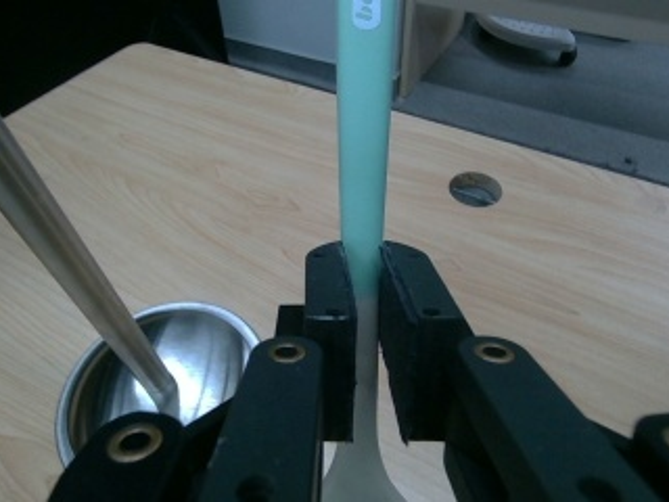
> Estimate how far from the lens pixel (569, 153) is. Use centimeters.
137.2 centimeters
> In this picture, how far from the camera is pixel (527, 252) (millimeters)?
385 millimeters
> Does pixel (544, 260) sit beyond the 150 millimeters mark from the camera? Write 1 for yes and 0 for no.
1
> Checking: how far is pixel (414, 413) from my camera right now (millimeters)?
80 millimeters
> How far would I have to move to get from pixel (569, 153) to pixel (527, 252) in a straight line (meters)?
1.163 meters
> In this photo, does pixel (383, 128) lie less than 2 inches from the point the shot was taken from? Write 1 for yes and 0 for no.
0
